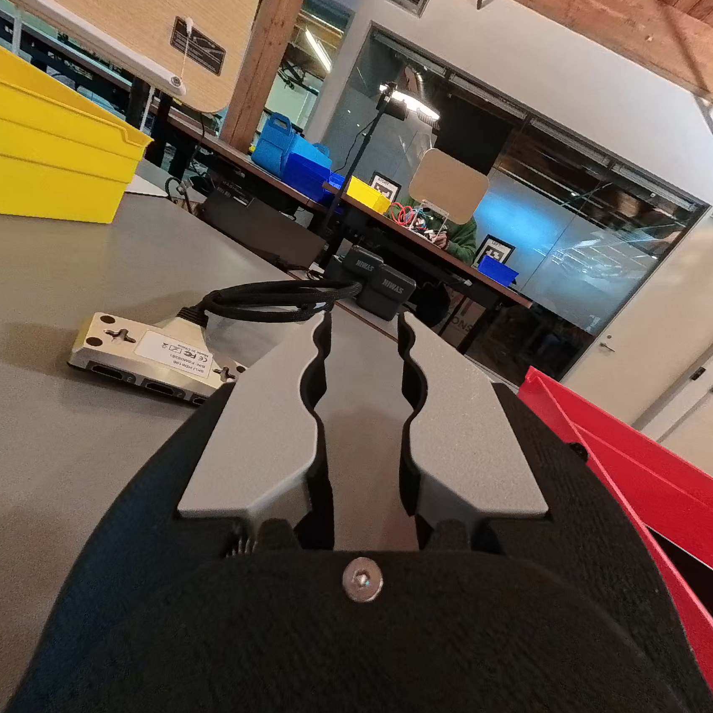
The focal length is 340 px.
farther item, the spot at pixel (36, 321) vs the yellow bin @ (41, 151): the yellow bin @ (41, 151)
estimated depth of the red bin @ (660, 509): 0.31 m
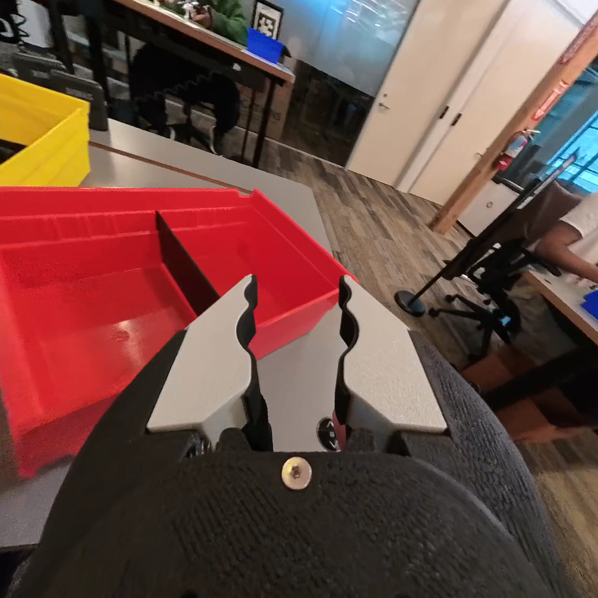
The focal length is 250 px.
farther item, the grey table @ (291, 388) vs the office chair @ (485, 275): the office chair
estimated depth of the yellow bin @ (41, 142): 0.27 m
